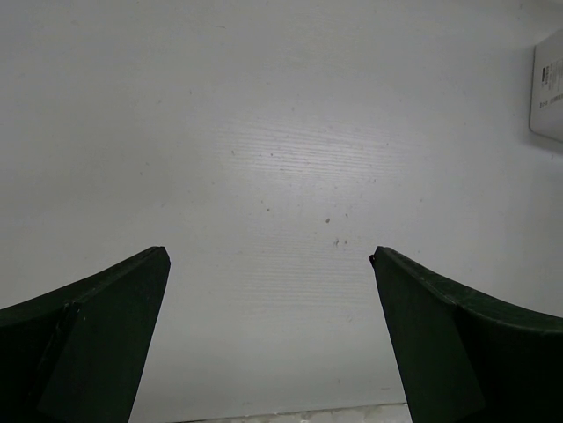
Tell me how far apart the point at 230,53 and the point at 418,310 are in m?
0.37

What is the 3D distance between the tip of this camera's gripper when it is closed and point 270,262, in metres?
0.23

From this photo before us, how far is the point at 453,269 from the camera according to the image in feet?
1.41

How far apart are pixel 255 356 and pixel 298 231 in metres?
0.14

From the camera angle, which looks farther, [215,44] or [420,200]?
[420,200]

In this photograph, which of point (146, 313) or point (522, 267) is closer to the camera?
point (146, 313)

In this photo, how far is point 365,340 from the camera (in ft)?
1.28

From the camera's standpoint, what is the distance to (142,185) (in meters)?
0.35

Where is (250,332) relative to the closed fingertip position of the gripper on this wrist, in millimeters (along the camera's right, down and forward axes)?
(-30, 106, 212)

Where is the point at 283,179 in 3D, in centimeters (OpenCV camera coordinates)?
(0.0, -4.2, 38.9)

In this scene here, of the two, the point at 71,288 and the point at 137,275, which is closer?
the point at 71,288

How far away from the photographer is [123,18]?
36.5 centimetres

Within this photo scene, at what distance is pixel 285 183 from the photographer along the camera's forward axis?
1.276 feet

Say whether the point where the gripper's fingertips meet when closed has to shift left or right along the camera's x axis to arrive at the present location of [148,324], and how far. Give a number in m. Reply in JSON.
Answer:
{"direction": "left", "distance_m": 0.045}

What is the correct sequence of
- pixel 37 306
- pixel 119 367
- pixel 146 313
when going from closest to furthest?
pixel 37 306
pixel 119 367
pixel 146 313

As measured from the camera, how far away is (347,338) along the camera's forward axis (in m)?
0.39

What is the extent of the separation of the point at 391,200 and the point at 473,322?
1.182 ft

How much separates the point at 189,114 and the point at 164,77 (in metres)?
0.05

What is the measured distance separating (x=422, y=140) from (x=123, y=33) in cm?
37.1

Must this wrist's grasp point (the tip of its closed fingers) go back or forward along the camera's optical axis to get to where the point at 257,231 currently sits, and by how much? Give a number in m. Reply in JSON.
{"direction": "forward", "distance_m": 0.226}

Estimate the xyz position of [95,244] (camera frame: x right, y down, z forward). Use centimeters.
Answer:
(-18.4, 2.7, 33.4)

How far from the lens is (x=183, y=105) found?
1.216 feet

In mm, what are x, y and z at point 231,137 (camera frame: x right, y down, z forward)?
(-58, -86, 380)

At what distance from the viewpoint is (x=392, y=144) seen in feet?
1.41

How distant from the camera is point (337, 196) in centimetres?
40.3

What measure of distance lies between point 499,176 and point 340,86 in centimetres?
25.1

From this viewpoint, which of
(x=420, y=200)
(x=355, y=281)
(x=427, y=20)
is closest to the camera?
(x=355, y=281)
